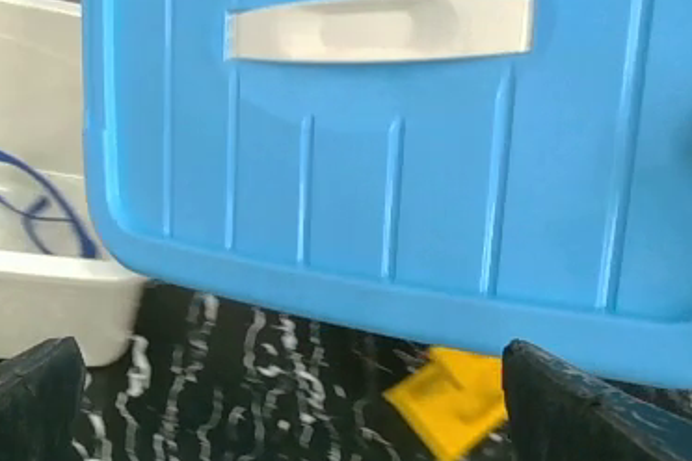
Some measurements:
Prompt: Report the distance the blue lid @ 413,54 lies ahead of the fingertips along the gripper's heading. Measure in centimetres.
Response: 15.1 centimetres

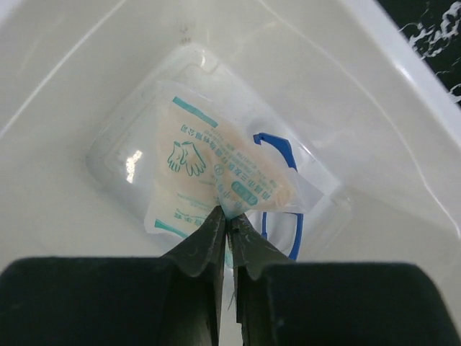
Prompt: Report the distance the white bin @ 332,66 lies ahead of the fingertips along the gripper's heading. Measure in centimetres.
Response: 8.2 centimetres

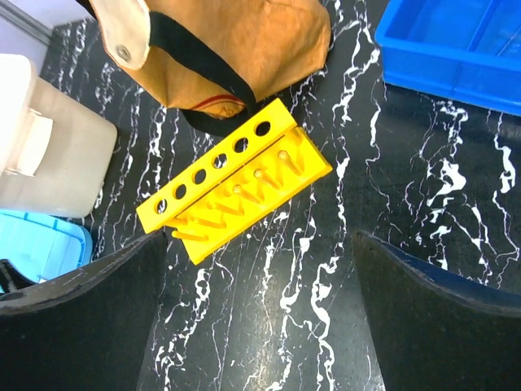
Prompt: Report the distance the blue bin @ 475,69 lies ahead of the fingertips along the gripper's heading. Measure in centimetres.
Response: 21.8 centimetres

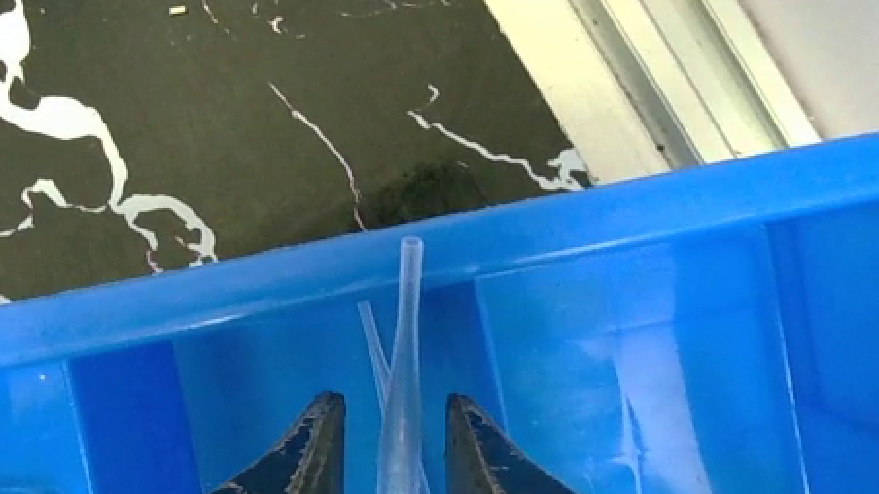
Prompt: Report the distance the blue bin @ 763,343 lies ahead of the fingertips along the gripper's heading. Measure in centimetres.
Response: 4.3 centimetres

